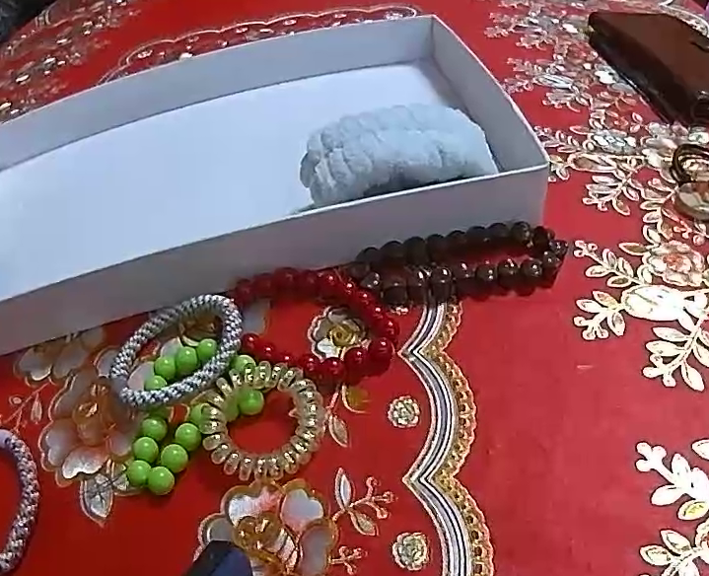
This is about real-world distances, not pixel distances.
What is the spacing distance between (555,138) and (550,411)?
183 millimetres

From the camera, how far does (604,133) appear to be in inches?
12.62

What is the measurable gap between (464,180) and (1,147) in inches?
13.79

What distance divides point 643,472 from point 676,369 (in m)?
0.048

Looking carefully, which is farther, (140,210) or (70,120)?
(70,120)

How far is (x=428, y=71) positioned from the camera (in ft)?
1.286

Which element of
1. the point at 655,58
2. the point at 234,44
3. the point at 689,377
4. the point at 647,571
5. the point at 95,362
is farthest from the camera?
the point at 234,44

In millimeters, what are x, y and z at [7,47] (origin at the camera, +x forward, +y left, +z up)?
(705, 496, 347)

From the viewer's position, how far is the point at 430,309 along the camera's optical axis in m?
0.237

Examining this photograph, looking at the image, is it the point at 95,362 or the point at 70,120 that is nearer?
the point at 95,362

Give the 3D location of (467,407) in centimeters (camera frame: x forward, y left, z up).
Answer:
(20.1, -3.8, -4.1)

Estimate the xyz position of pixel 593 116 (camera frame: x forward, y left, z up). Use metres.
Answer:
(0.336, -0.138, 0.107)

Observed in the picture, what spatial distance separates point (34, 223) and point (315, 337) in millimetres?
214

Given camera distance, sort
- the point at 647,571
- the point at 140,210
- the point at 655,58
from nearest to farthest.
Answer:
the point at 647,571
the point at 140,210
the point at 655,58

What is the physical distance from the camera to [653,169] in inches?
11.51

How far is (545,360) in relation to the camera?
21.1 cm

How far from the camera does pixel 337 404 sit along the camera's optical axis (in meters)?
0.210

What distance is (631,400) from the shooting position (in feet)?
0.635

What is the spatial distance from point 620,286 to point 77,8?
85.1 centimetres

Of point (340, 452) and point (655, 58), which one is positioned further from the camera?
point (655, 58)

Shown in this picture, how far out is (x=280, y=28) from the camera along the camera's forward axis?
50.8cm

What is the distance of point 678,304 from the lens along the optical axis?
8.77 inches

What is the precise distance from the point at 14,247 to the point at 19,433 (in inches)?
5.55
